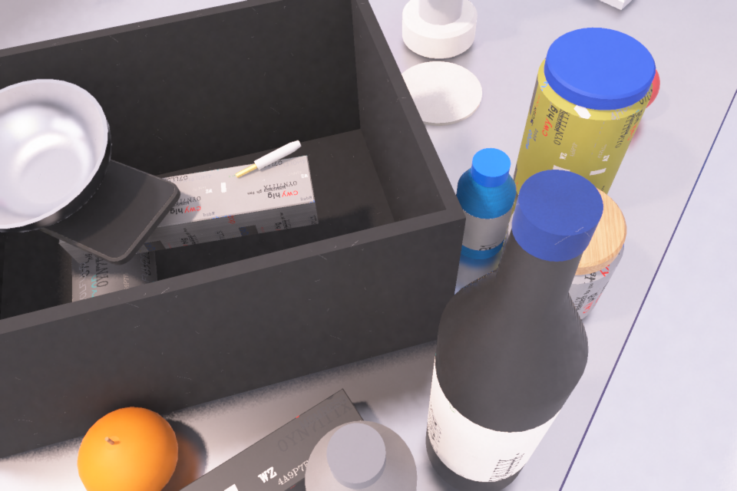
how far the plug at pixel (x=271, y=157) from the bottle at pixel (x=361, y=460)
Reply in plain English.
The vector from the plug at pixel (x=271, y=157) to the bottle at pixel (x=361, y=460) has a length of 261 mm.
What's the camera's distance to the bottle at pixel (x=361, y=460)? Reply in plain English.
The bottle at pixel (x=361, y=460) is at a depth of 314 mm.
Is the separation between the coaster at pixel (x=443, y=92) and the camera under 1000 mm?
yes
